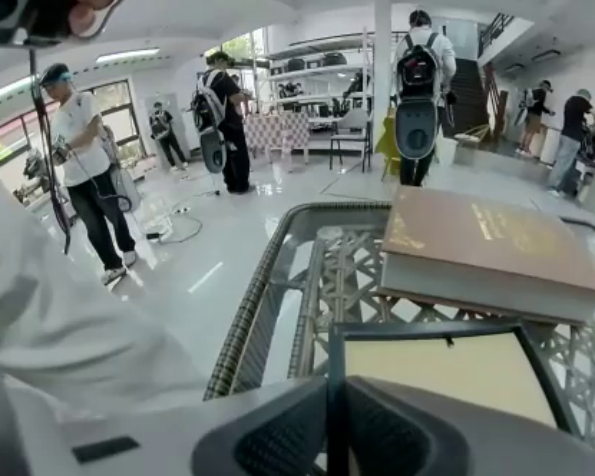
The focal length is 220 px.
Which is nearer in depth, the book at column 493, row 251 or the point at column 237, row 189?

book at column 493, row 251

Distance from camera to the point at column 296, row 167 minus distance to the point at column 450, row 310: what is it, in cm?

303

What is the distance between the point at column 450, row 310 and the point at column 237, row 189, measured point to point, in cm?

270

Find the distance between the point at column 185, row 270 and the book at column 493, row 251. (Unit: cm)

170

